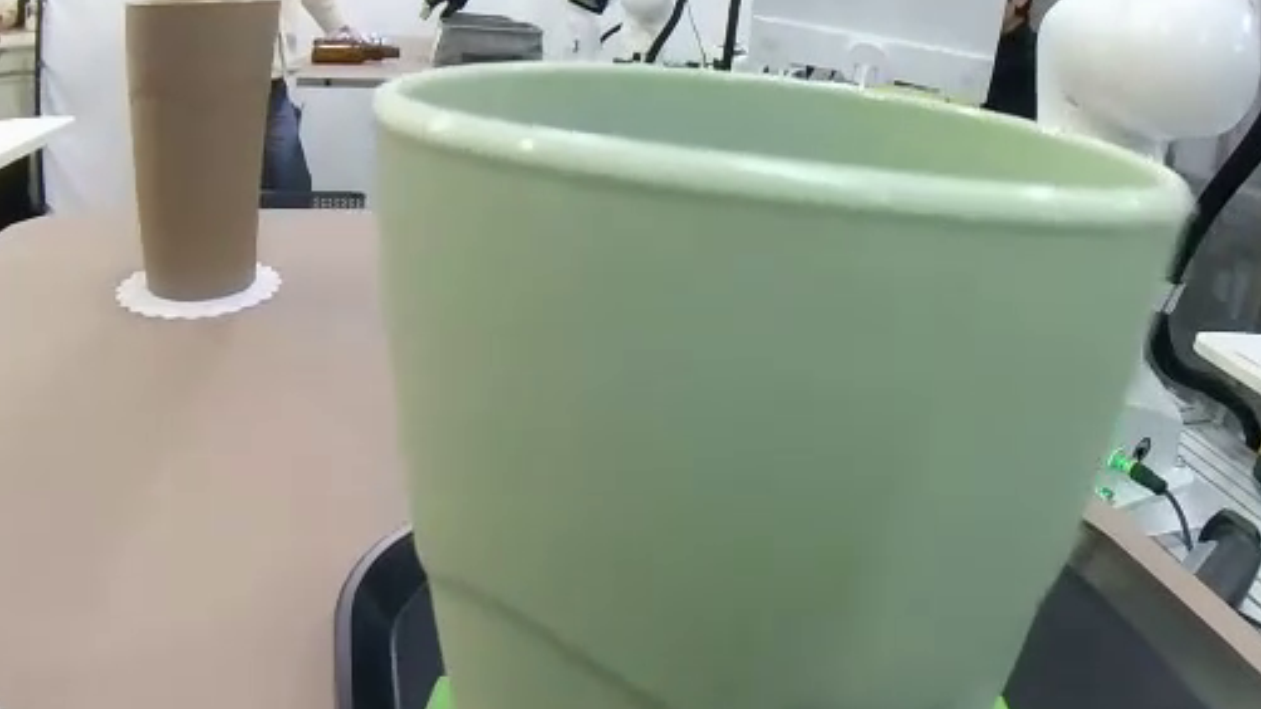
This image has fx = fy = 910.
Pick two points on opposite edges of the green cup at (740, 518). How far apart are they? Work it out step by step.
Real span ≈ 5.9 cm
Edges: (409, 503), (1074, 534)
Apparent span = √((1074 − 409)² + (534 − 503)²) = 666 px
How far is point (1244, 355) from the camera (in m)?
0.879
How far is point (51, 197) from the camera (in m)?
2.304
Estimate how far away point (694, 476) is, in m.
0.061
